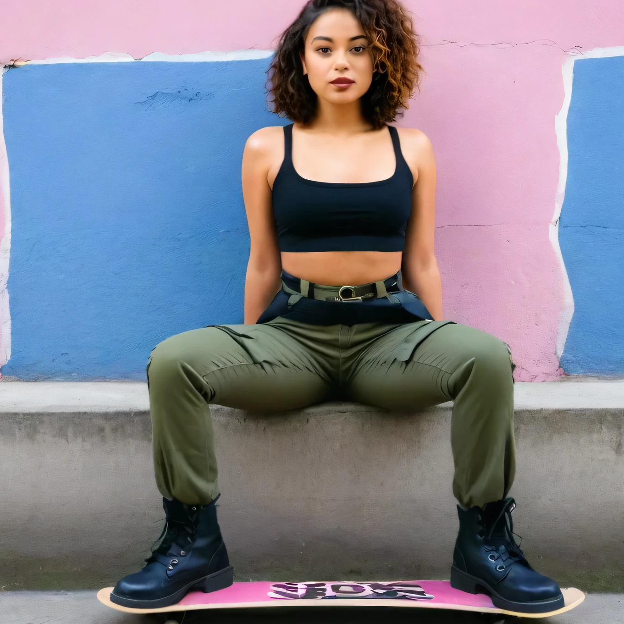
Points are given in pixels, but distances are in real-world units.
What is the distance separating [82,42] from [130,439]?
4.40ft

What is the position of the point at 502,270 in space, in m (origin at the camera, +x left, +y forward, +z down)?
(-0.66, 2.41, -0.14)

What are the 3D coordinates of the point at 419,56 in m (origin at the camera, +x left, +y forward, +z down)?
(-0.36, 2.37, -0.86)

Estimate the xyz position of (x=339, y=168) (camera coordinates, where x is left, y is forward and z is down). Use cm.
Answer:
(-8, 205, -42)

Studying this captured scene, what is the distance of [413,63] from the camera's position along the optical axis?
2.15m

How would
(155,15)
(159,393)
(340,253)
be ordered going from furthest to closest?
(155,15)
(340,253)
(159,393)

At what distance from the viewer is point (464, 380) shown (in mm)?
1688

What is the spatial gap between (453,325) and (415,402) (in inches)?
9.0

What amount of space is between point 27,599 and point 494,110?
2.11 m

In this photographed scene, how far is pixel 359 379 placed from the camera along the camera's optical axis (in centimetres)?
194

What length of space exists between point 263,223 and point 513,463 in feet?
3.29

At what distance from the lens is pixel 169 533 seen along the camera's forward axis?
1.72 metres

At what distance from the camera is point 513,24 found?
2354mm

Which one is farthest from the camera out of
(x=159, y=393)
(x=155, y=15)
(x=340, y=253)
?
(x=155, y=15)

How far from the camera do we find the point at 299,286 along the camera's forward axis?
2.03 metres

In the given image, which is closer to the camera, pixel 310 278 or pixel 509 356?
pixel 509 356

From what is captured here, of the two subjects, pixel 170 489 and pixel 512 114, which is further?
pixel 512 114

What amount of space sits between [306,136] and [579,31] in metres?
1.02

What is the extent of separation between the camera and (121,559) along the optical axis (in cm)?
211

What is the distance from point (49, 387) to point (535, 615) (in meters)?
1.64

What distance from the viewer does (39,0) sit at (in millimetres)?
2380

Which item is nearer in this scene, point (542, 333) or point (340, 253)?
point (340, 253)

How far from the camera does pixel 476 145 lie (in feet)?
7.85
